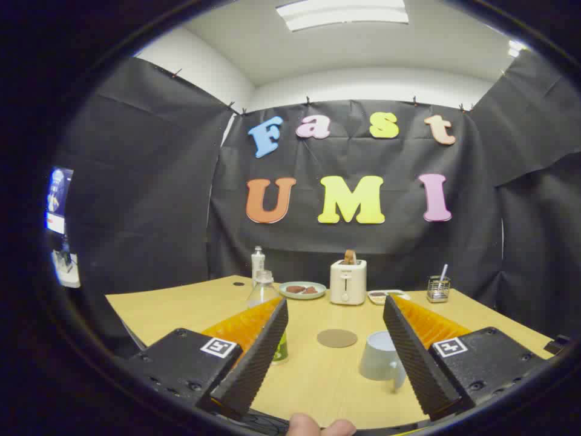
Give the 3D distance separating the small tray near (377, 297) and the small white bottle near (257, 264). Roughly is fine.
524 millimeters.
camera-to-small white bottle near (257, 264) minus camera-to-round coaster near (336, 338)? Roughly is fine.
468 millimeters.
Please compare the small tray near (377, 297) and the spot at (353, 141) and say which is nearer to the camera.
The small tray near (377, 297).
Which is farther out, the white toaster near (347, 281) or the pale cup near (380, 358)?
The white toaster.
Which is the closer of the two, the spot at (474, 195) or the spot at (261, 112)?
The spot at (474, 195).
I want to know how far the spot at (462, 301) is from the camera. Roughly is fine.
409 millimeters.
